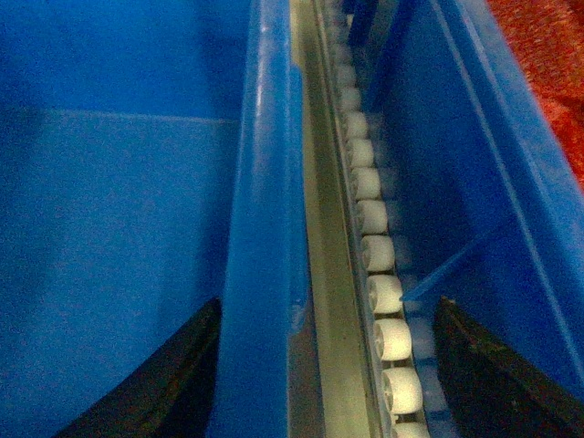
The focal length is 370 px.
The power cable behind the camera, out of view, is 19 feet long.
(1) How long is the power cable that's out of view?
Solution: 19 feet
(2) The white roller track at (380, 246): less than 24 cm from camera?
Solution: no
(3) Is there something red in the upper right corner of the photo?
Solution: Yes, something red shows in the upper right corner.
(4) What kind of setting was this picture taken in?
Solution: It looks like a storage or picking area with plastic bins beside a roller rail.
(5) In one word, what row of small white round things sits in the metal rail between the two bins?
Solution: Rollers
(6) the depth at the point at (158, 390) (cm)? Use a full sentence.
Solution: The range from the camera to the point at (158, 390) is 6.6 cm.
